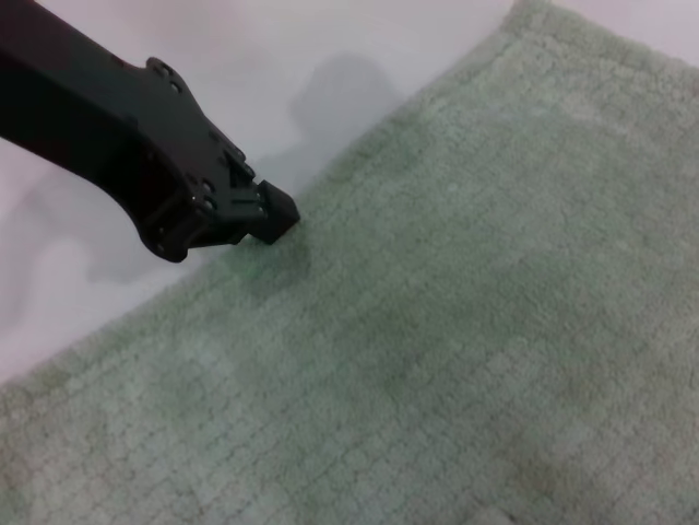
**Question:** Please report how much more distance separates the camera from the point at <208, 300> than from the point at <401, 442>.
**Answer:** 4.1 cm

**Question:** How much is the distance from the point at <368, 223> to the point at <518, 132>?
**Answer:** 8.2 cm

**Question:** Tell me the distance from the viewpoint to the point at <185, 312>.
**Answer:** 27.2 cm

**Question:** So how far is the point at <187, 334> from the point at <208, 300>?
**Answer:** 1.6 cm

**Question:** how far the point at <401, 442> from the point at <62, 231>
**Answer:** 18.3 cm

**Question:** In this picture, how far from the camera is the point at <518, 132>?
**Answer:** 30.2 cm

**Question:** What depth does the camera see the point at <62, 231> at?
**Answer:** 30.5 cm

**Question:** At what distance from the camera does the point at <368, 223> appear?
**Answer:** 28.5 cm

